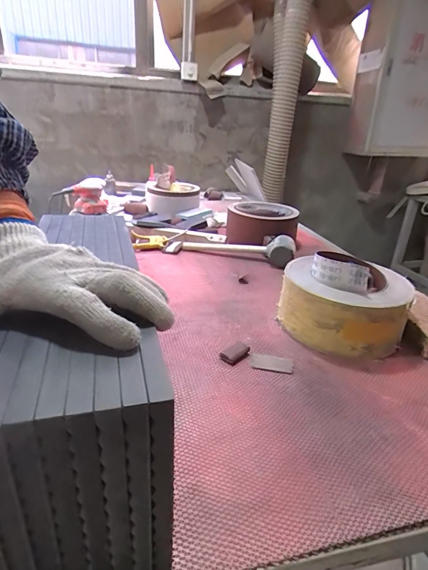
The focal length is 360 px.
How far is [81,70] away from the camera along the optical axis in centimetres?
192.4

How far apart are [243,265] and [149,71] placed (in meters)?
1.46

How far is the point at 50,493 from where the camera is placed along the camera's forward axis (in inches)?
8.49

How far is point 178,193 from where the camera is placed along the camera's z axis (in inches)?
61.23

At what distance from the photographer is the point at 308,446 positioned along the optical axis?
0.49 metres

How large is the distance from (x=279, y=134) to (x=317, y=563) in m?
2.14

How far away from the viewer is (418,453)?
485mm

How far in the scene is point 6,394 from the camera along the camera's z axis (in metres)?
0.21

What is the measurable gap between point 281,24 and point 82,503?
1861 mm

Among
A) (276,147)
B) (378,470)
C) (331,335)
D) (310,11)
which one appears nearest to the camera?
(378,470)

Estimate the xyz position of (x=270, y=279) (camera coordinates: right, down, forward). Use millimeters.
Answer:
(157, -15, 1005)

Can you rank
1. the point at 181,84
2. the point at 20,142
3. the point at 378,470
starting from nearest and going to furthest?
the point at 20,142
the point at 378,470
the point at 181,84

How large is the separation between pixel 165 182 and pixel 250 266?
739mm

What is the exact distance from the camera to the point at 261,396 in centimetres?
57.4

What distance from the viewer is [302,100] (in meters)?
2.17

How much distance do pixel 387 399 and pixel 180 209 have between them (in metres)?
1.19

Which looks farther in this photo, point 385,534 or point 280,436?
point 280,436

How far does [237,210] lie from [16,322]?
1018 mm

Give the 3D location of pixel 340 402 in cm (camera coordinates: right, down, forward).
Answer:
(19.9, 18.5, 56.9)

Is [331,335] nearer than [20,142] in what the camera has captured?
No

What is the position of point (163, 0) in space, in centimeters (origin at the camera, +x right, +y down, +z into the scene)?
(-23.7, -133.5, 169.4)

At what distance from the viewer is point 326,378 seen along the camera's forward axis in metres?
0.62

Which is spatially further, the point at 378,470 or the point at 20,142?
the point at 378,470
